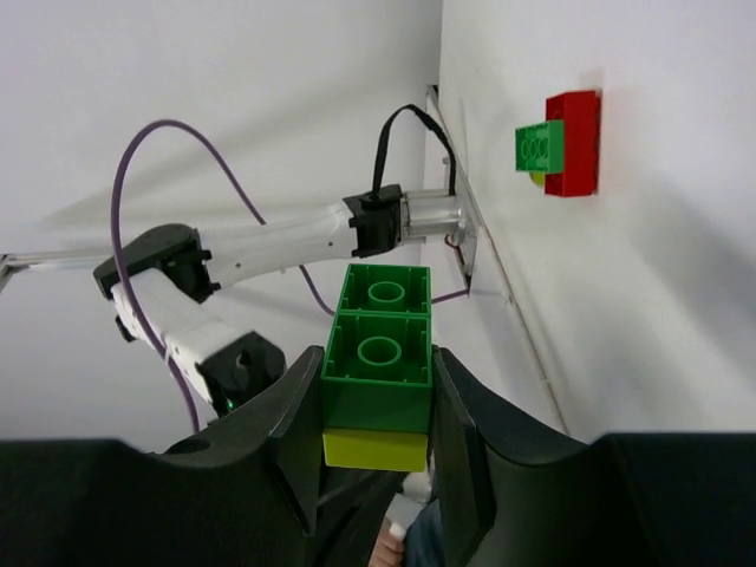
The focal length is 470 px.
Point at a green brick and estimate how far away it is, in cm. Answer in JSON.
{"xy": [539, 142], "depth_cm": 30.6}
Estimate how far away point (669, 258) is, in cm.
23.0
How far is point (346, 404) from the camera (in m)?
0.13
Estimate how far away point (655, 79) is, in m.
0.23
